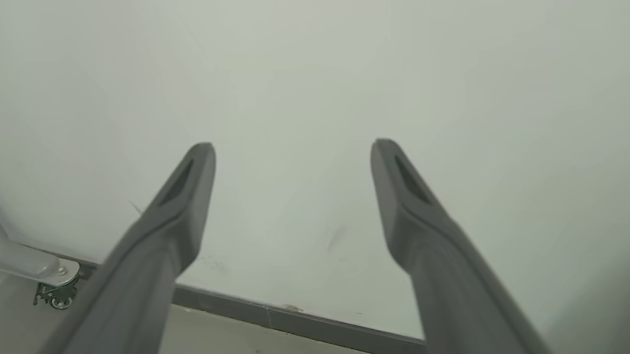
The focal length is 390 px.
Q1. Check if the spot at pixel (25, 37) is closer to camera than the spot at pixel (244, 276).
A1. Yes.

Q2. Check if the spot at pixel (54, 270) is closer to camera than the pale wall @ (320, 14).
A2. No.

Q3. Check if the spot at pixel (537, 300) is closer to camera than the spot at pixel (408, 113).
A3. No.

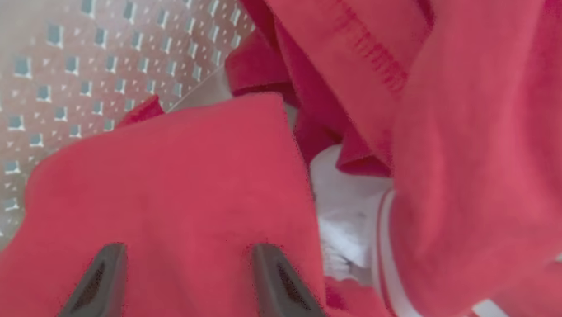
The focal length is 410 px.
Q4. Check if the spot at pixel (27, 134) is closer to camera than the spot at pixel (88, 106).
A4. Yes.

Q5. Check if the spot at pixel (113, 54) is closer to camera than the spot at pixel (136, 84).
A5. Yes.

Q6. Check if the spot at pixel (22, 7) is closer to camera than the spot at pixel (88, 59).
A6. Yes.

